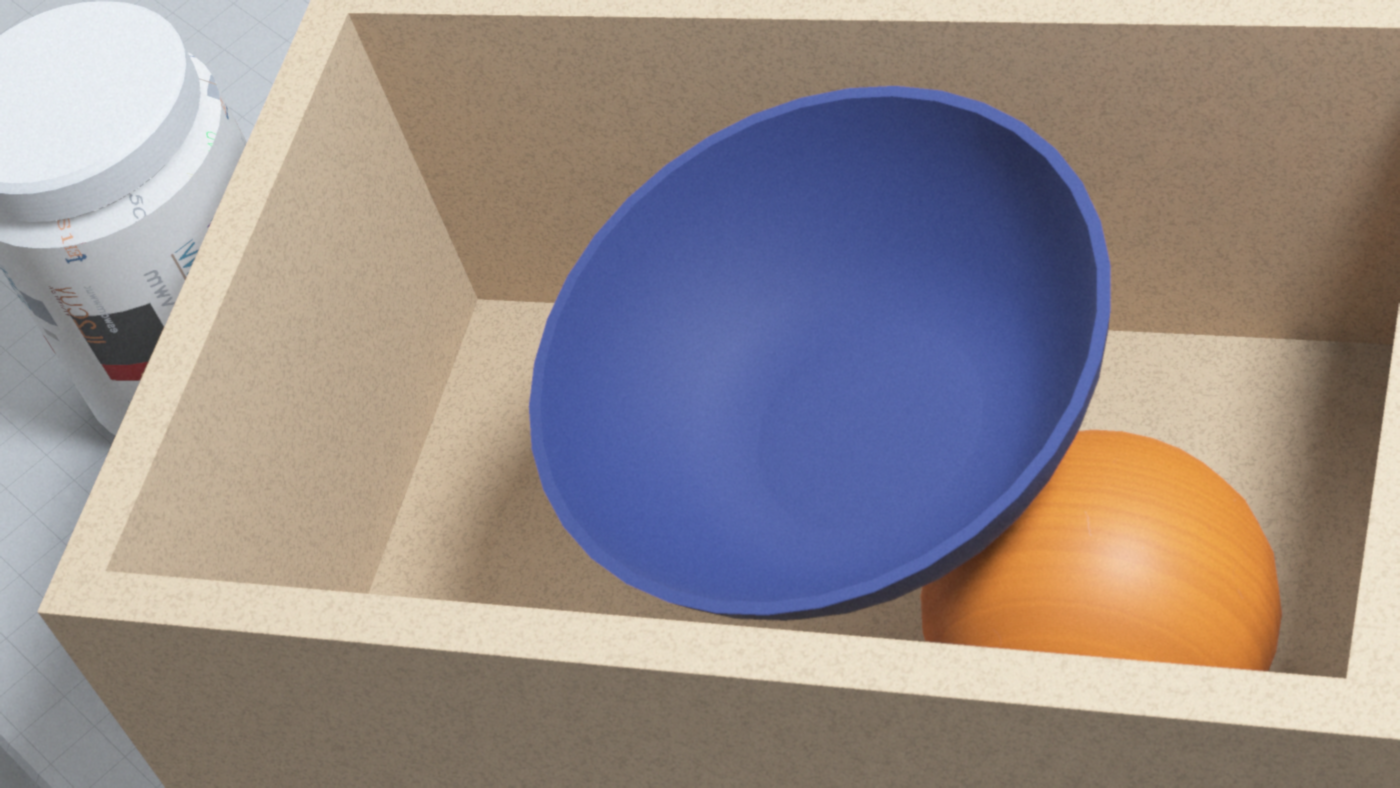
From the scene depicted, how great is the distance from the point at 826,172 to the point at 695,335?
51 millimetres

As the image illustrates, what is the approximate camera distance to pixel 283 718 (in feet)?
2.185

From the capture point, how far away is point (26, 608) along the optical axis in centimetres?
81.5

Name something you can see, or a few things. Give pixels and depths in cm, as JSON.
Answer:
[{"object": "bowl", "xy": [823, 355], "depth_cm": 70.2}]

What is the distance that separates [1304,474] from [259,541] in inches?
10.39

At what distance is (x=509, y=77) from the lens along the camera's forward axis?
0.760 m

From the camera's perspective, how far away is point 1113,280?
30.14 inches

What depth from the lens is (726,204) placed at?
2.315 ft

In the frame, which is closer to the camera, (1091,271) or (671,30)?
(1091,271)

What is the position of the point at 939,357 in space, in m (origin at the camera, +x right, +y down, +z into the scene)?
(0.057, -0.009, 0.688)

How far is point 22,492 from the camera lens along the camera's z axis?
2.766 ft

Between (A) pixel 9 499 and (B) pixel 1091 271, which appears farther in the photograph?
(A) pixel 9 499

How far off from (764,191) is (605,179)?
0.090 metres

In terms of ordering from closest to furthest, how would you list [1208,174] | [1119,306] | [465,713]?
[465,713]
[1208,174]
[1119,306]

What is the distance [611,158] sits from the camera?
2.548ft

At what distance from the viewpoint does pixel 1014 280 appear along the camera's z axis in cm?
68.1

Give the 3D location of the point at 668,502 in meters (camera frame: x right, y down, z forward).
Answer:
(-0.007, 0.025, 0.684)

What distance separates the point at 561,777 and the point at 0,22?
1.430 ft
